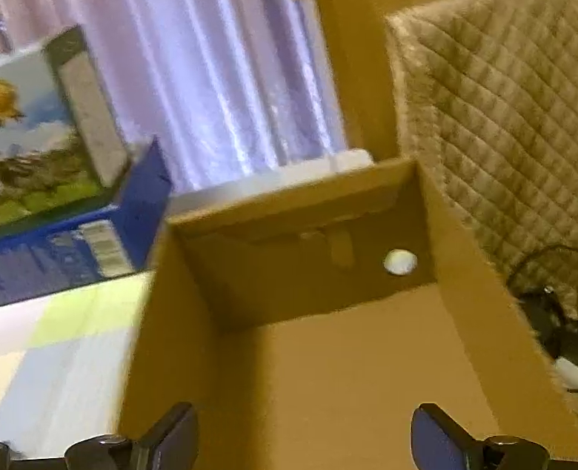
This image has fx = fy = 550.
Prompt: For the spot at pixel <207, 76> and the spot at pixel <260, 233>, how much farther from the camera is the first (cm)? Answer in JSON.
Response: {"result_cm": 108.0}

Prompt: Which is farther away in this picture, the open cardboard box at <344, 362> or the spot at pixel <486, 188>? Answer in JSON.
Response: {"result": "spot at pixel <486, 188>"}

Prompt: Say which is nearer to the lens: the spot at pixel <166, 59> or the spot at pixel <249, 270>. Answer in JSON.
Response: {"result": "spot at pixel <249, 270>"}

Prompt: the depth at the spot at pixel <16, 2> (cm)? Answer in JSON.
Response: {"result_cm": 139.7}

